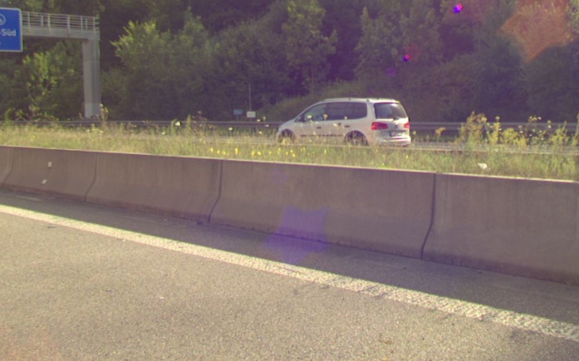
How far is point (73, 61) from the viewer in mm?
62176

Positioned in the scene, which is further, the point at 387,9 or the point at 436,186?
the point at 387,9

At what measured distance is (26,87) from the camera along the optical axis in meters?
67.0

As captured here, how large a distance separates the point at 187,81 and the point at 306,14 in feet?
35.6

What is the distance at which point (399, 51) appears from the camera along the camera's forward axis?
3653cm

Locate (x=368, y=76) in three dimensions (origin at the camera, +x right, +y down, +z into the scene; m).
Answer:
(4.73, -6.06, 39.99)

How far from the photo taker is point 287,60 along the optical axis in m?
45.3

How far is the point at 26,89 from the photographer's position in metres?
67.4

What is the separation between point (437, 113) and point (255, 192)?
8667 millimetres

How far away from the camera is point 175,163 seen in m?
10.1

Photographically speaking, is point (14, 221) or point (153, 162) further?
point (153, 162)

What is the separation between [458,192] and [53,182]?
8.68 meters

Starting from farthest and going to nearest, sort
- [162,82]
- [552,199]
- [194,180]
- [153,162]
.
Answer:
[162,82]
[153,162]
[194,180]
[552,199]

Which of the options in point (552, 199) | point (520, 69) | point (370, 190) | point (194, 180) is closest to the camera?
point (552, 199)

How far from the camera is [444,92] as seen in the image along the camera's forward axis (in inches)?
1325

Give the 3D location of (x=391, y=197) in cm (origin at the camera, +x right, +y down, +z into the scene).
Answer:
(108, 18, 710)

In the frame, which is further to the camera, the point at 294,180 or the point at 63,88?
the point at 63,88

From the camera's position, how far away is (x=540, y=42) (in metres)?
26.0

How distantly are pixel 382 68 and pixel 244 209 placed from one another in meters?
38.2

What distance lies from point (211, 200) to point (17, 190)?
607cm

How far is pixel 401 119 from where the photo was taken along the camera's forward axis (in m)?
17.1

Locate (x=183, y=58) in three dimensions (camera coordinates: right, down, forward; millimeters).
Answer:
(-7536, -8568, 48581)

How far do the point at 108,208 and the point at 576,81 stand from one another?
21.6 metres
